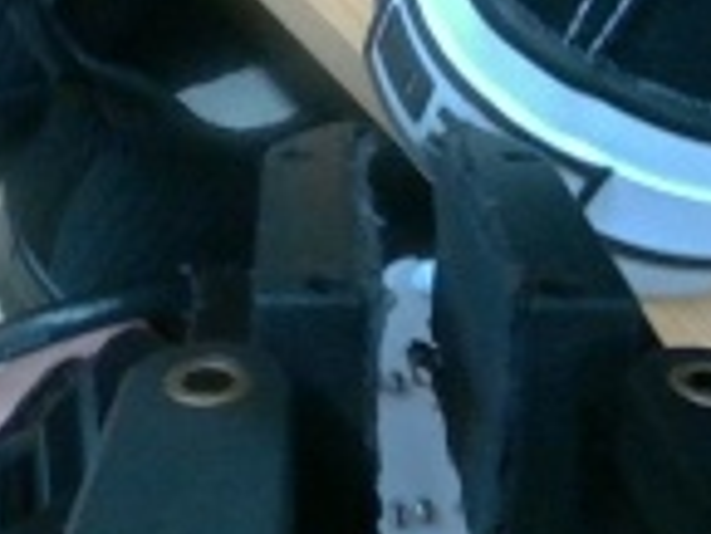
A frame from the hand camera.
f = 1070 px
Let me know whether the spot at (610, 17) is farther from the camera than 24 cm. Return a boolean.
false

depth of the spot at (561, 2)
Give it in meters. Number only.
0.11

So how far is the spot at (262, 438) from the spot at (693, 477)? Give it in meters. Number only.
0.03

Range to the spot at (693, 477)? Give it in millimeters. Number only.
66

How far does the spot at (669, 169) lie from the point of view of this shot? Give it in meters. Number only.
0.11

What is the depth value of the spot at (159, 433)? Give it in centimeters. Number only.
7

